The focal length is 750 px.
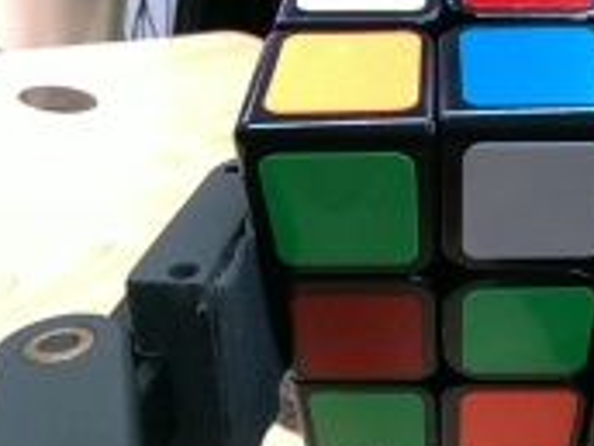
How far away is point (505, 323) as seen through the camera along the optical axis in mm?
84

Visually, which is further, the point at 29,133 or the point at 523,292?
the point at 29,133

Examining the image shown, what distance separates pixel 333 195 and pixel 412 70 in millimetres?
15

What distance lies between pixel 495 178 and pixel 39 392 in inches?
1.78

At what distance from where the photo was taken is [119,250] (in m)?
0.389

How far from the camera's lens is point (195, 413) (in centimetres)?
7.7

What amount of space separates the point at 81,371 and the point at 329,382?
0.033 meters

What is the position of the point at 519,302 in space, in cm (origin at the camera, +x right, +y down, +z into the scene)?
(2.5, 0.9, 8.2)

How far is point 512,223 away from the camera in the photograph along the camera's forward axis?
0.076m

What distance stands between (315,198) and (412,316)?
1.9 centimetres

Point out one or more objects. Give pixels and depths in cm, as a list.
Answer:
- cube (537, 191): 7.3 cm

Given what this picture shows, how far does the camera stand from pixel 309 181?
0.076m

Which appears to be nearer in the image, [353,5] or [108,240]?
[353,5]

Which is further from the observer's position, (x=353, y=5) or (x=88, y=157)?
(x=88, y=157)

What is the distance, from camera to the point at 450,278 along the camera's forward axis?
8.1cm

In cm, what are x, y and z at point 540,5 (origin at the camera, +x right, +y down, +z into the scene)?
(2.8, -2.5, 8.2)

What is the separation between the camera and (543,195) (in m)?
0.073

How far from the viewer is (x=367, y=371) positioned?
0.091 m
